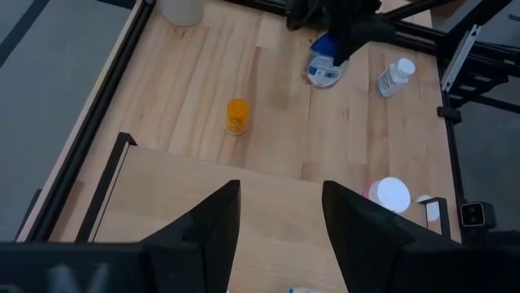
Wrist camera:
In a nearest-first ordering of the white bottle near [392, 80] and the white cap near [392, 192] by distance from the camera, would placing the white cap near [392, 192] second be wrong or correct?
wrong

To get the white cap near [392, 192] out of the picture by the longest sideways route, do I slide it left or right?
left

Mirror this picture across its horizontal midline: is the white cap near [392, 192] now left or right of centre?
right

